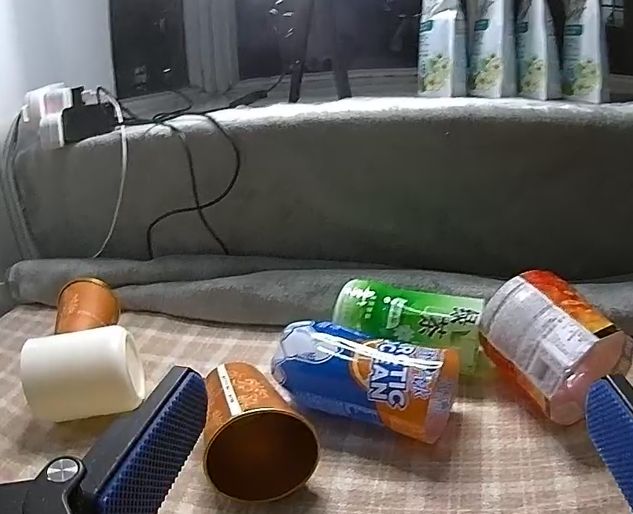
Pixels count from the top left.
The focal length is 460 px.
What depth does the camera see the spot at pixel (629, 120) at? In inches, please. Looks like 13 inches.
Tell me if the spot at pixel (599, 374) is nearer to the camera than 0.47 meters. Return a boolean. true
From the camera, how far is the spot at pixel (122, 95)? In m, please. The camera is 0.90 meters from the spot at pixel (122, 95).
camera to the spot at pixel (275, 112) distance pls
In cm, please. Roughly 45 centimeters from the viewpoint.
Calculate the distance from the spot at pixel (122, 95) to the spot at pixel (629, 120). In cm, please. It's about 94 centimeters.
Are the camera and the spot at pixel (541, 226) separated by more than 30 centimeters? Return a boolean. true
